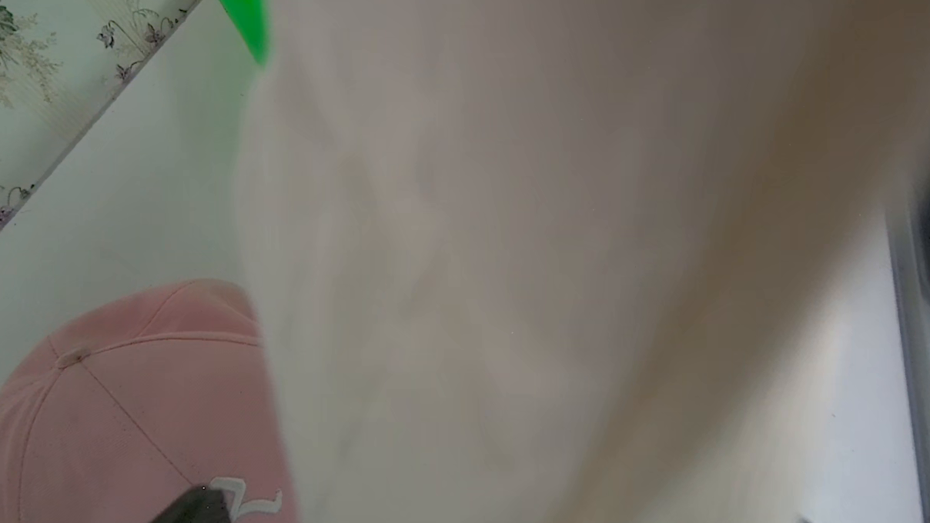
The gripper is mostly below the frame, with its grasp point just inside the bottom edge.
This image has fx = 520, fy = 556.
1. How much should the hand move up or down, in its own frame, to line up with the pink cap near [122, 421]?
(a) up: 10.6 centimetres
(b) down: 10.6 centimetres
(b) down: 10.6 centimetres
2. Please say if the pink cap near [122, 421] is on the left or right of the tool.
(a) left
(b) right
(a) left
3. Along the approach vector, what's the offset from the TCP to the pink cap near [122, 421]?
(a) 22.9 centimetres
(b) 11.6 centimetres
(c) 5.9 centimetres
(b) 11.6 centimetres
